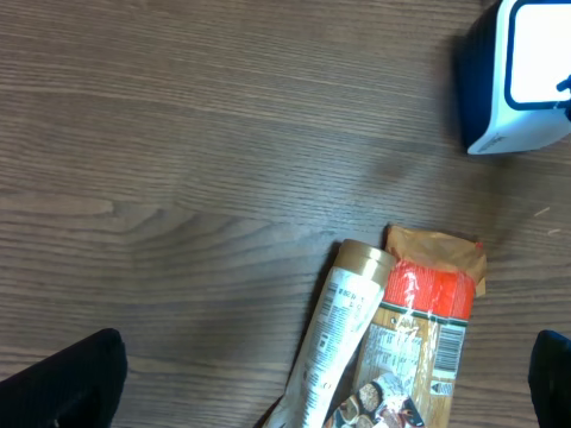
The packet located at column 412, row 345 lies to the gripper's right.
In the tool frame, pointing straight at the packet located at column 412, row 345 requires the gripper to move down.
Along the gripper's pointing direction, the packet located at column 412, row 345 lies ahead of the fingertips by 16.6 cm.
